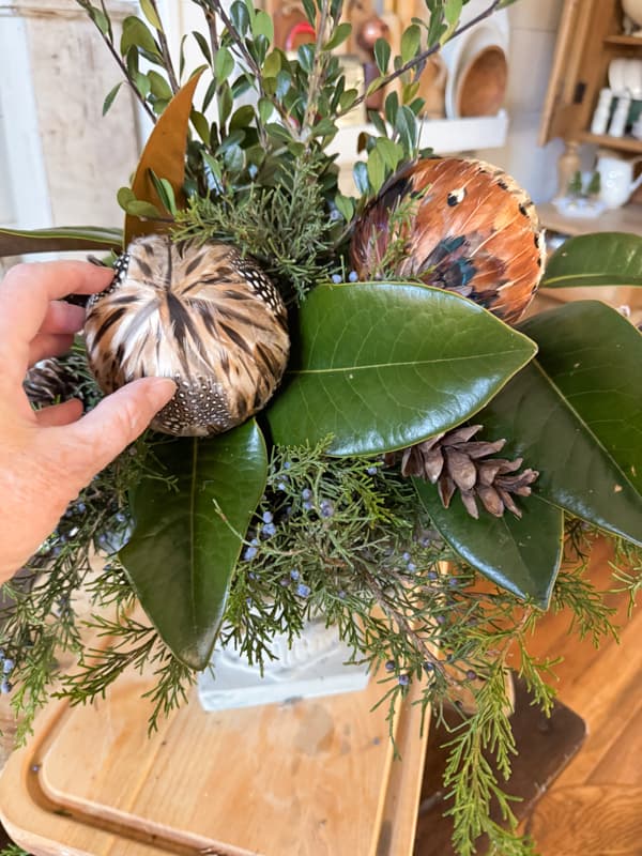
How much length does the glossy green leaf @ (x=390, y=366) have? Roughly is fine.
Answer:
13 cm.
Give your best guess for how wide the pine cone @ (x=469, y=471) is. Roughly is fine.
Answer:
5 cm.
How wide does the hand have to open to take the spotted feather ornament @ (x=189, y=332)? Roughly is fine.
Answer:
10 cm.
Say the depth of the spotted feather ornament @ (x=189, y=332). Roughly is fine.
Answer:
50 cm.
Estimate the actual length of the pine cone @ (x=469, y=471). Roughly is fine.
Answer:
7 cm.
